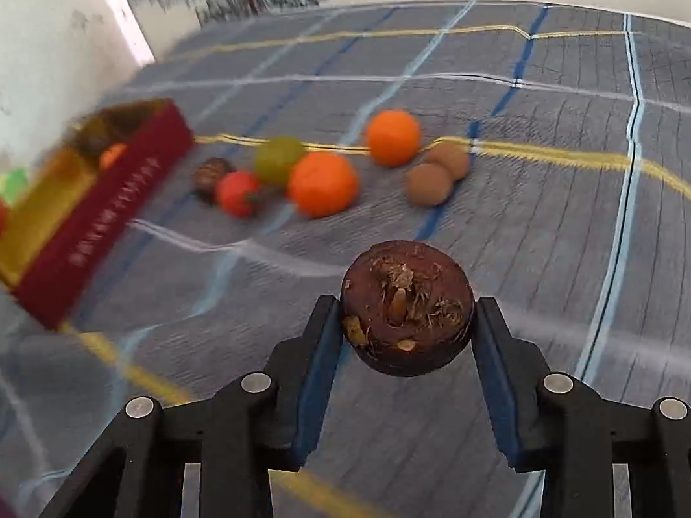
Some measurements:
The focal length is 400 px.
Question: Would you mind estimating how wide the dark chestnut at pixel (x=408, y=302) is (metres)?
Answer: That'd be about 0.037 m.

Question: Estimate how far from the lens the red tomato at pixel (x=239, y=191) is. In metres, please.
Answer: It's 0.242 m away.

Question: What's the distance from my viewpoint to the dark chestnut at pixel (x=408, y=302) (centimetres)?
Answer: About 10.5 cm from the camera.

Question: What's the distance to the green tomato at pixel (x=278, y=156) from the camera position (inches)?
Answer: Depth: 9.9 in.

